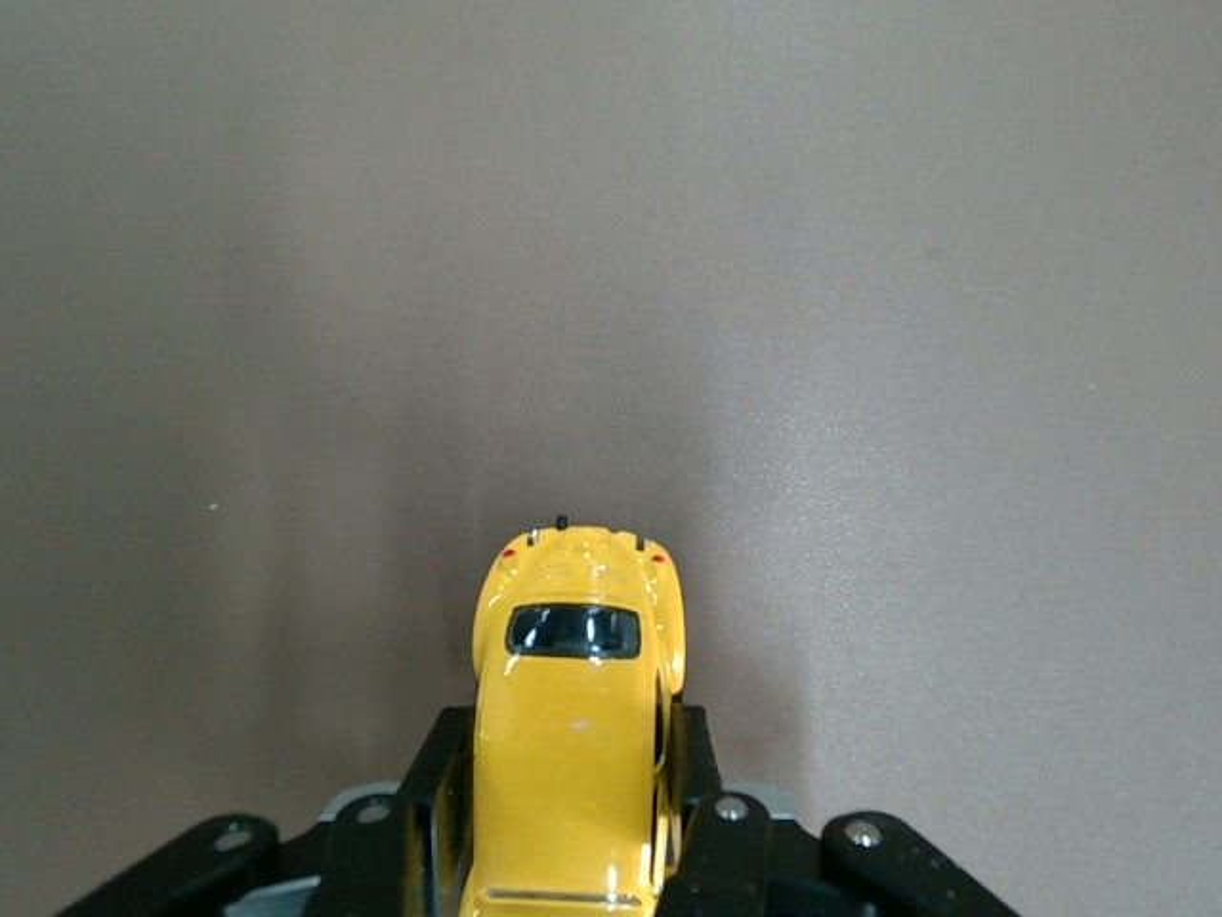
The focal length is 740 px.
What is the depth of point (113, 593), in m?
0.18
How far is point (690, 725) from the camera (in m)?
0.15
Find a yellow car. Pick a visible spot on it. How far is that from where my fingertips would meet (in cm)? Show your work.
Where the fingertips would meet: at (570, 746), depth ≈ 16.4 cm
Yellow car: at (579, 650), depth ≈ 13.6 cm
Forward = object depth - fingertip depth = 13.6 - 16.4 = -2.8 cm
Right of the fingertips ≈ 0.3 cm
Down from the fingertips ≈ -2.8 cm
Total distance = √(forward² + right² + down²) = √((-2.8)² + 0.3² + (-2.8)²) = 4.0 cm
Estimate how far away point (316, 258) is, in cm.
18.5
